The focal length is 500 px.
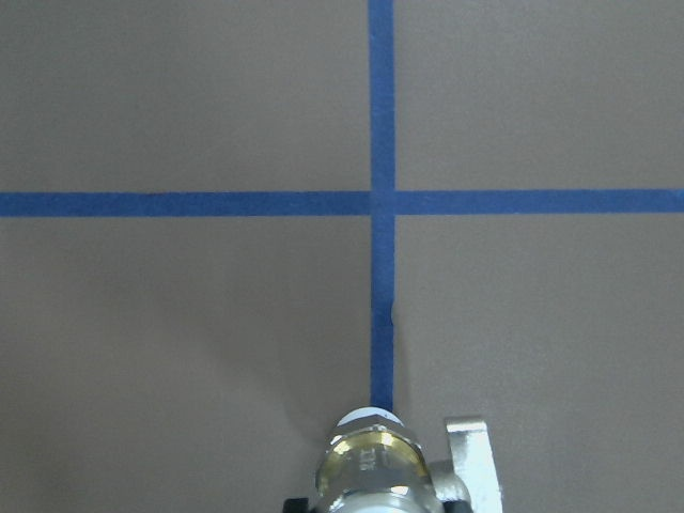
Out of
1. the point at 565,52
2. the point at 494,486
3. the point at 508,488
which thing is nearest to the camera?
the point at 494,486

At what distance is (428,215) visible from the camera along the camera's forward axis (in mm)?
206

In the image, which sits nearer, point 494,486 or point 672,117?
point 494,486

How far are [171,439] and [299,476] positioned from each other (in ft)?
0.19

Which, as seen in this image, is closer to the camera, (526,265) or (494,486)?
(494,486)

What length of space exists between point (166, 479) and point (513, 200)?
0.634ft

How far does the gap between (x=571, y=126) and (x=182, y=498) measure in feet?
0.76

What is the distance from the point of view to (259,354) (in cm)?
21.3

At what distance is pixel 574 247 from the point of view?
208mm

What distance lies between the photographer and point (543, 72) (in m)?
0.20

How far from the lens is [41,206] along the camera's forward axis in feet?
0.67

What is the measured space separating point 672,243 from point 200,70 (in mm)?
208

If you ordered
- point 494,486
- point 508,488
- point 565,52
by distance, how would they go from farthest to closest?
point 508,488 > point 565,52 > point 494,486

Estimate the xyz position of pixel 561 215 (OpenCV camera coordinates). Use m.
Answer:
(0.091, -0.018, 0.207)

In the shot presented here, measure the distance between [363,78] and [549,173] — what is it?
0.280ft

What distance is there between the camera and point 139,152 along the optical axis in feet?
0.66

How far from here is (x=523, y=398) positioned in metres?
0.22

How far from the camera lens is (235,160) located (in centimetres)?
20.2

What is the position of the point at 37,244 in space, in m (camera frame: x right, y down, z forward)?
(-0.126, -0.006, 0.205)

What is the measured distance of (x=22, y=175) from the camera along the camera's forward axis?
202mm

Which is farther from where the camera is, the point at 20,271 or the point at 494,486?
the point at 20,271

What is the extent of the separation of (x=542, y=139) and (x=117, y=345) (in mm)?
198

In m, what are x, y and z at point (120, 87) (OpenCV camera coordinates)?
(-0.088, -0.068, 0.198)
